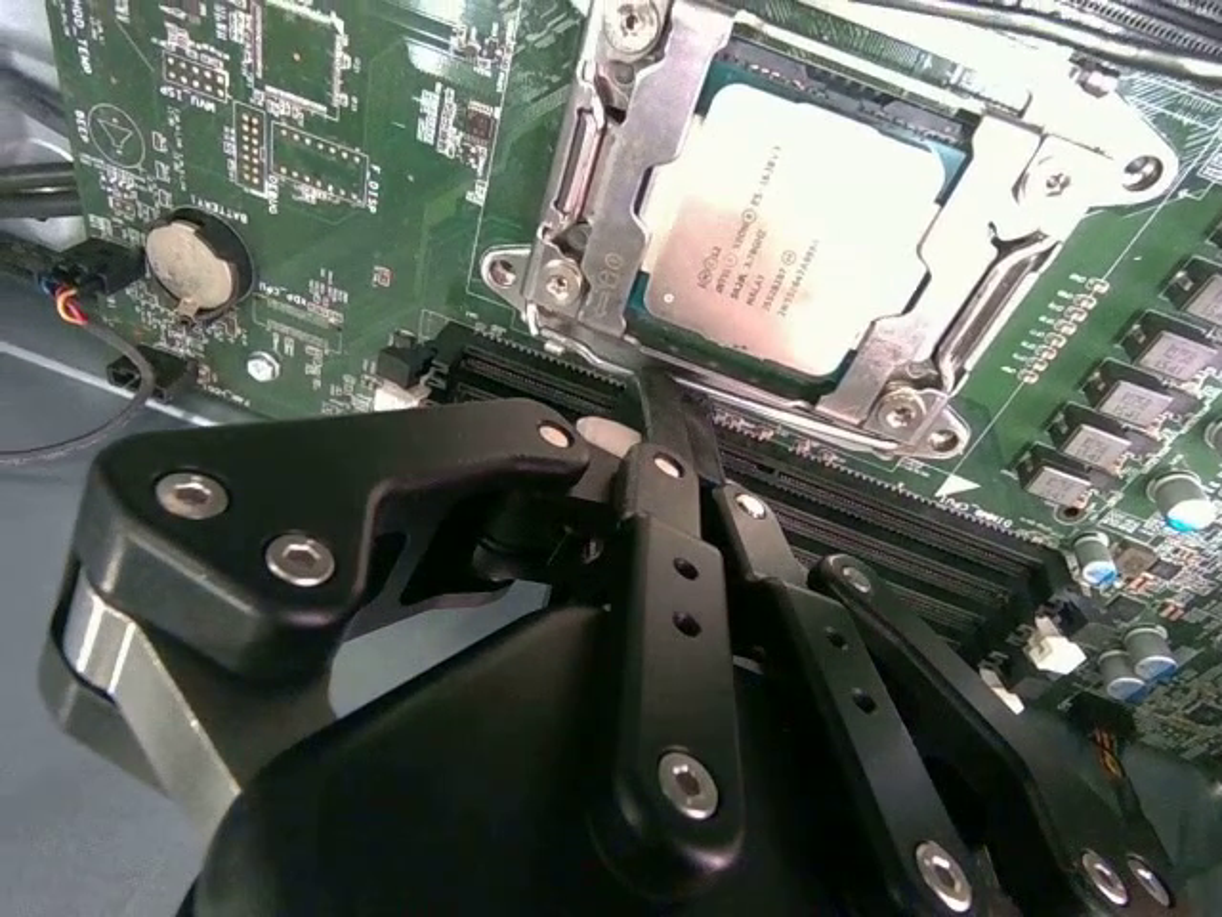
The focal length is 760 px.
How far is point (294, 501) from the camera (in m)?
0.078
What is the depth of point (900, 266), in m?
0.128
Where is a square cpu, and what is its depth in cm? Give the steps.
Pixel: (799, 213)
Opposite edges: (670, 187), (920, 283)
Span in pixels = √((920 − 670)² + (283 − 187)²) = 268 px
Physical span ≈ 4.6 cm
Depth = focal length × physical span ÷ span in pixels = 760 × 4.6 ÷ 268 = 13.0 cm
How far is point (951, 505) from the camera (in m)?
0.163
